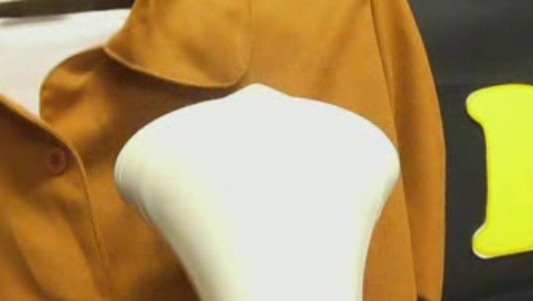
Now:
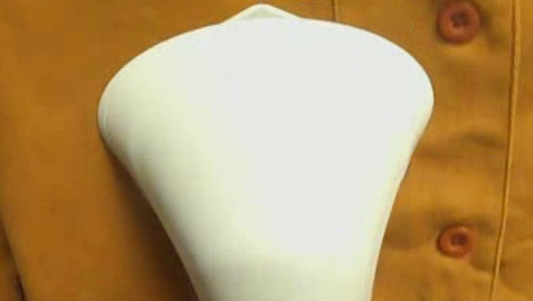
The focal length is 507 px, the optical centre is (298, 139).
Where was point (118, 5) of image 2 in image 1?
out of view
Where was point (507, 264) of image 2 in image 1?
out of view
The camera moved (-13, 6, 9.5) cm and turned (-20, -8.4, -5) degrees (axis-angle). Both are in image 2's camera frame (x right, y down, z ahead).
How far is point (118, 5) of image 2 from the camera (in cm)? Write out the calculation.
In image 1: out of view, so can't triangulate
Estimated depth ≈ 15.3 cm
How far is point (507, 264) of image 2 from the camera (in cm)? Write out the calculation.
In image 1: out of view, so can't triangulate
Estimated depth ≈ 19.8 cm
